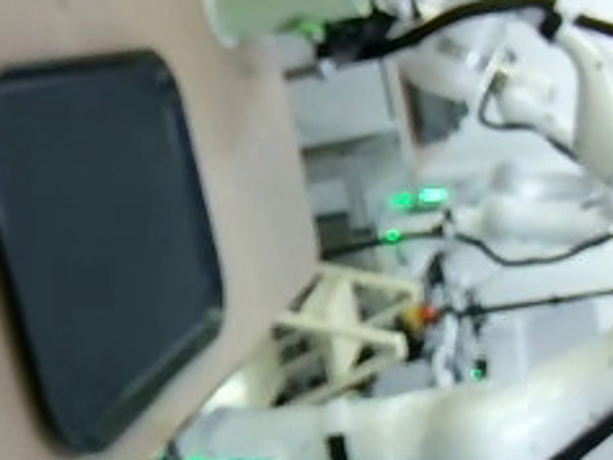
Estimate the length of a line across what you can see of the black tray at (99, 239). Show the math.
True span ≈ 27.4 cm
Edges: (59, 60), (141, 415)
Apparent span = √((141 - 59)² + (415 - 60)²) = 364 px
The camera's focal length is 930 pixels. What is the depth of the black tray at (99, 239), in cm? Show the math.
Distance = focal length · true span / apparent span = 930 · 27.4 / 364 = 70.0 cm
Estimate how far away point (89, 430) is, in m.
0.651
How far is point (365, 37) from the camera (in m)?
1.045
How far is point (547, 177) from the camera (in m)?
3.161
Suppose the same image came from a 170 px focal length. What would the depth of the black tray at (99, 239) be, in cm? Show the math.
Distance = focal length · true span / apparent span = 170 · 27.4 / 364 = 12.8 cm
